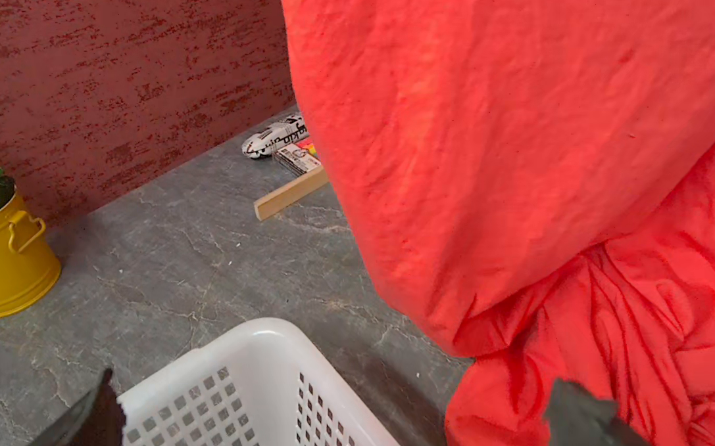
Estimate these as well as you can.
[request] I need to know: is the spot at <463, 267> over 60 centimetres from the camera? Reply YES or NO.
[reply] NO
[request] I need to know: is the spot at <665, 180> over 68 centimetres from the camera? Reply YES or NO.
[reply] NO
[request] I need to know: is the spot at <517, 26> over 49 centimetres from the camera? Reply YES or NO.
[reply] NO
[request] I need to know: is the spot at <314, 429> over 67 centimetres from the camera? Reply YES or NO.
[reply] NO
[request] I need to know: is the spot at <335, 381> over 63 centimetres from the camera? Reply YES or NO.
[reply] NO
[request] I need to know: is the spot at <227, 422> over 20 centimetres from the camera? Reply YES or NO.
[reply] YES
